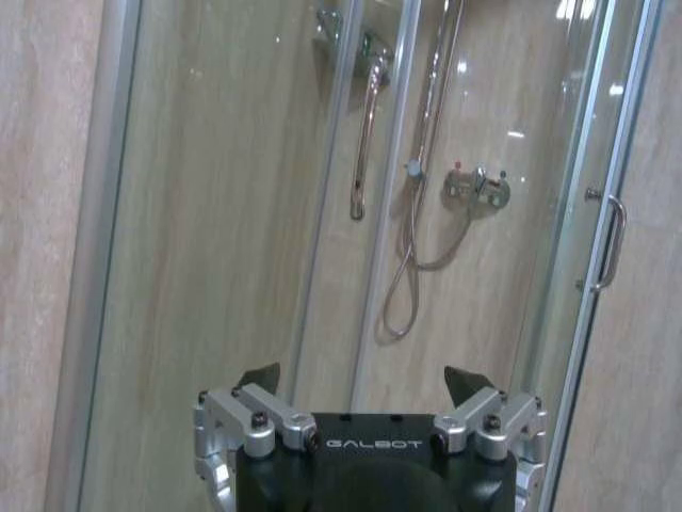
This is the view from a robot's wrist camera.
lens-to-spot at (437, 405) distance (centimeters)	116
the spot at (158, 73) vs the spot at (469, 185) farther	spot at (469, 185)
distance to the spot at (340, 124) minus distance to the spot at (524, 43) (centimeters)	-67
